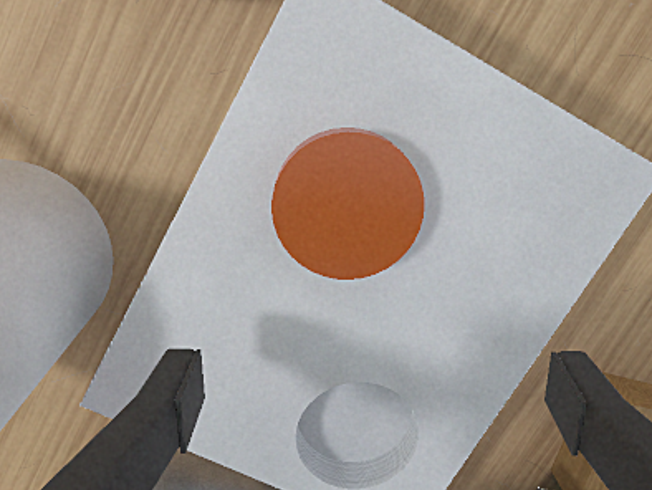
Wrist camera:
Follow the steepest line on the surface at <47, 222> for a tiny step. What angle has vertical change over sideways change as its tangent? approx. 90°
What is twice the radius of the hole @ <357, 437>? approx. 4.8 cm
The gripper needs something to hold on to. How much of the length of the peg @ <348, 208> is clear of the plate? approx. 1.1 cm
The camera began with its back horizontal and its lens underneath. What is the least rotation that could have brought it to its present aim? approx. 20°
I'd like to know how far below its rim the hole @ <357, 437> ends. approx. 1.5 cm
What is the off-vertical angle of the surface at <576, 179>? approx. 90°
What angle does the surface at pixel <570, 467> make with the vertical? approx. 0°
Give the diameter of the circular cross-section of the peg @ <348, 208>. approx. 5.0 cm
